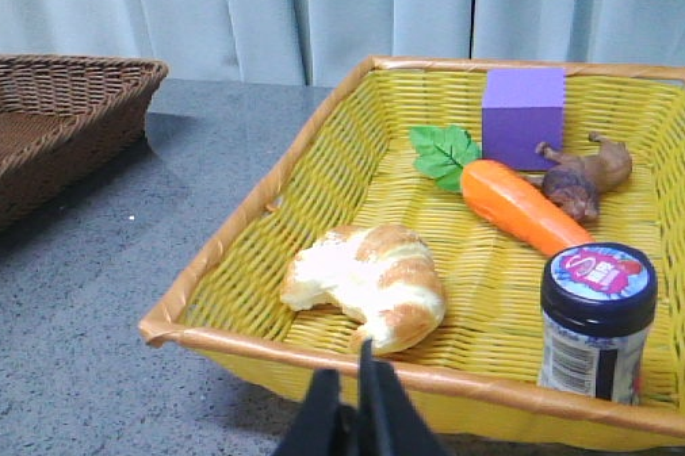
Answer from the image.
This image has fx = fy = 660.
**Quick question, how long is the purple cube? Round it. Say it as you would aloud.**
three inches

**Find the depth of the brown wicker basket at (46, 118). Round it. Say it as you would aloud.**
twenty-eight inches

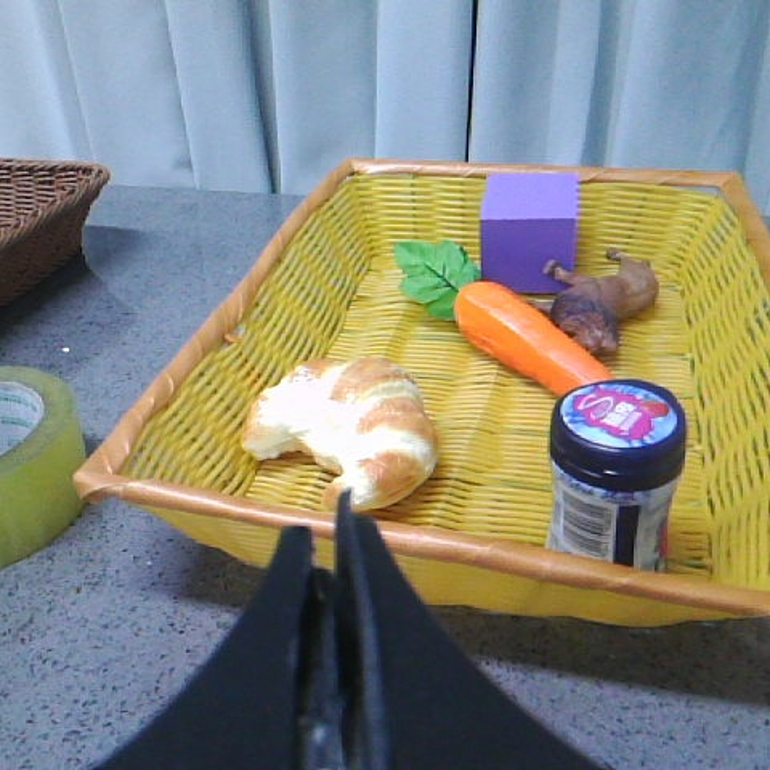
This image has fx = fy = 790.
**Find the depth of the croissant. Round it. Say it as you would aloud.**
fifteen inches

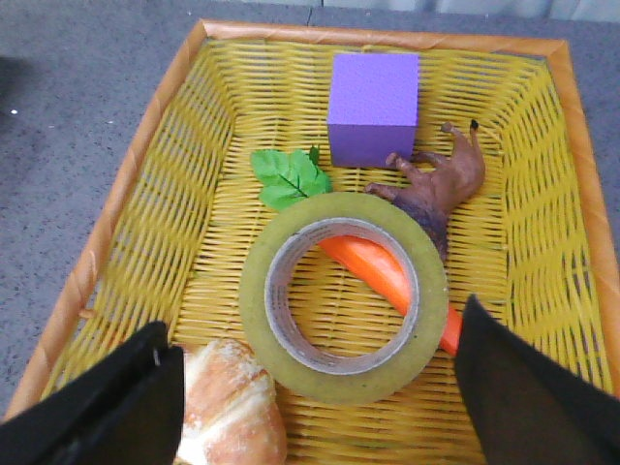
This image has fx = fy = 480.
**Find the depth of the tape. Round it. Say it as you would aloud.**
ten inches

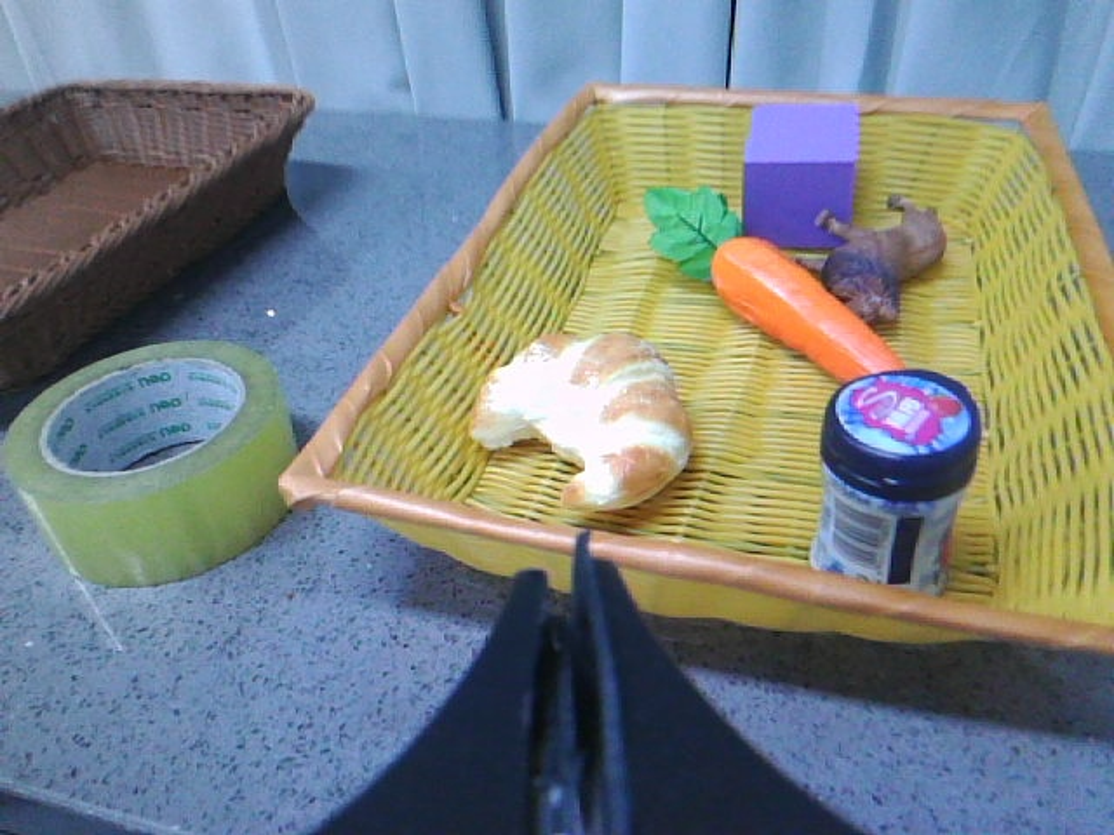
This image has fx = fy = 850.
**Find the depth of the purple cube. Round it. Say it as you would aloud.**
nineteen inches

